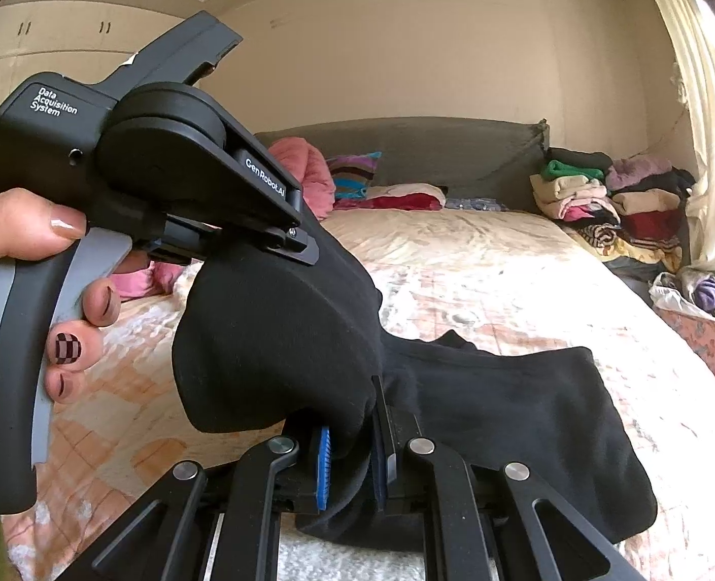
Given the spot at pixel (601, 170) and the folded black garment at (531, 421), return the one closer to the camera.
I'd say the folded black garment at (531, 421).

When you look at this picture and think about how far things are from the camera, which would you say is nearer, the spot at pixel (529, 397) or the spot at pixel (534, 84)?
The spot at pixel (529, 397) is closer.

How big is the depth gap between the spot at pixel (403, 239) and the spot at pixel (567, 397) in centimeters?
Roughly 73.7 centimetres farther from the camera.

Give me the range from the camera to the spot at pixel (505, 125). I need it in centimeters.
It's about 170.6 centimetres away.

The spot at pixel (538, 176) is how far from the camera in centimeters?
Depth: 157.2 centimetres.

how far is it the spot at pixel (601, 170) to the folded black garment at (531, 421)
I need it in centimeters.
169.0 centimetres or so.

Estimate the distance that separates the spot at pixel (529, 397) and the spot at pixel (567, 397). I need it in centimeters.
Close to 3.7 centimetres.

